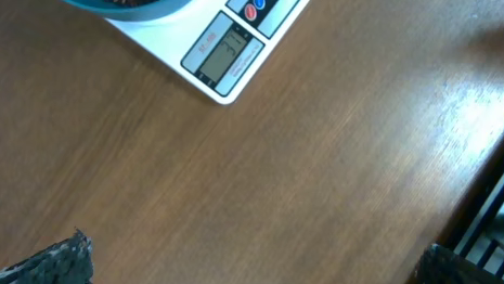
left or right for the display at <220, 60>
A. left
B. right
A
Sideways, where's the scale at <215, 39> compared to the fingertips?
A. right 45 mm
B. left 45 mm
B
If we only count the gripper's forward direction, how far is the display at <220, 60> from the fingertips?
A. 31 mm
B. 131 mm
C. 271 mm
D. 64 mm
C
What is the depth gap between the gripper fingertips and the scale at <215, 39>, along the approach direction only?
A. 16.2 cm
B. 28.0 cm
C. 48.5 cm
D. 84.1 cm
B
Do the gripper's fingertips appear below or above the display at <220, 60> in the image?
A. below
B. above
A
